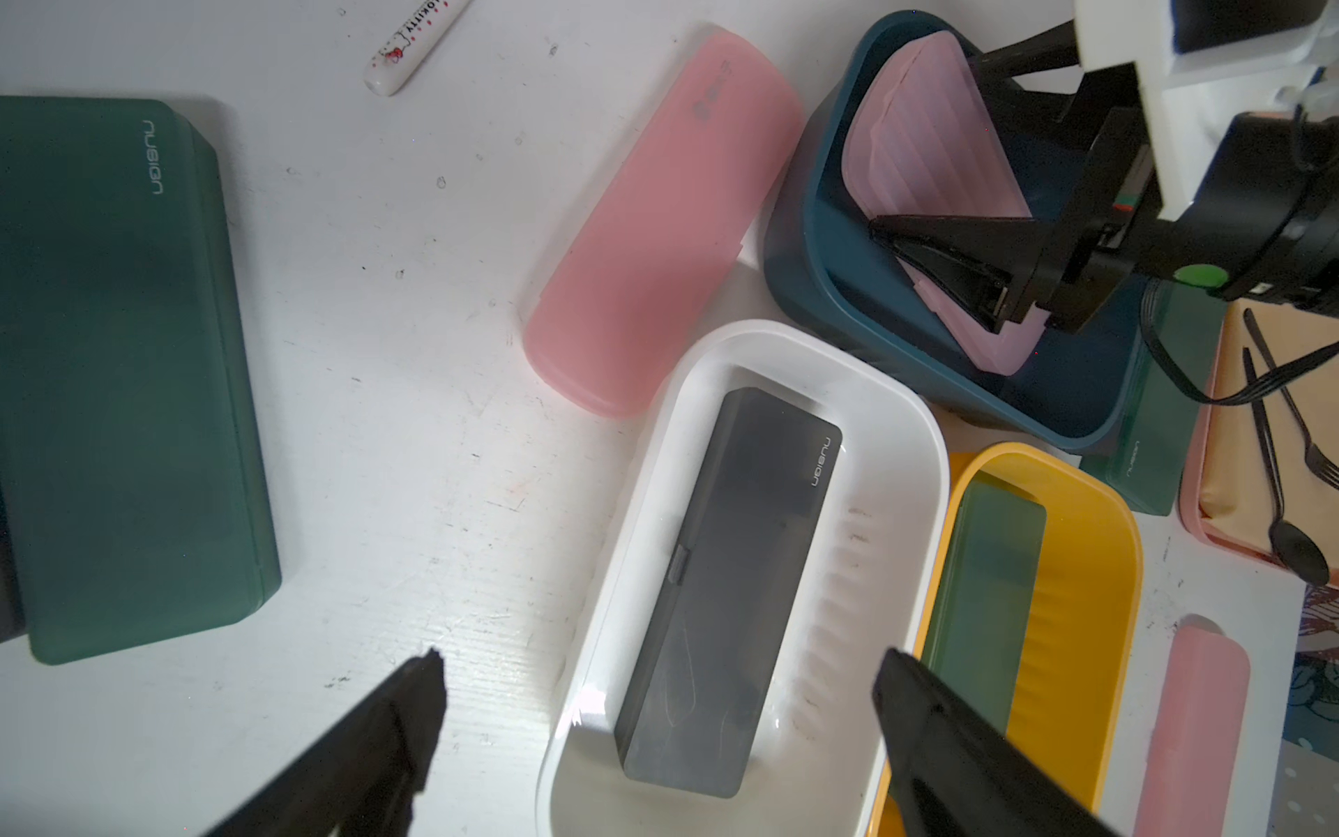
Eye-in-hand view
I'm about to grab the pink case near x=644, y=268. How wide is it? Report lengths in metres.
Just about 0.077 m.
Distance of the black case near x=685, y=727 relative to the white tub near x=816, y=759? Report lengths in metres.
Straight line: 0.080 m.
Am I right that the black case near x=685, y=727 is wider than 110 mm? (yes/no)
no
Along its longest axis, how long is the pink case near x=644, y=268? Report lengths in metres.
About 0.216 m, I think.
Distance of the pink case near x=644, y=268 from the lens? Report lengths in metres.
Roughly 0.250 m from the viewpoint.
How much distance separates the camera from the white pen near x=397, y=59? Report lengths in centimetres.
Its depth is about 22.2 cm.
